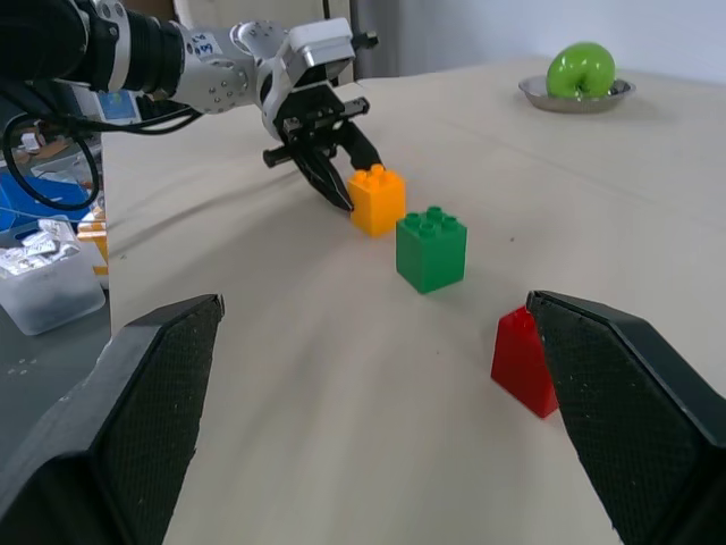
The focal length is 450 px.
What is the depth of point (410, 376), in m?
0.219
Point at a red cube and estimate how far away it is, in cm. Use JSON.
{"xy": [520, 371], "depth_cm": 19.7}
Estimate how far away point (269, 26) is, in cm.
38.4
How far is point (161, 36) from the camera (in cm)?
33.1
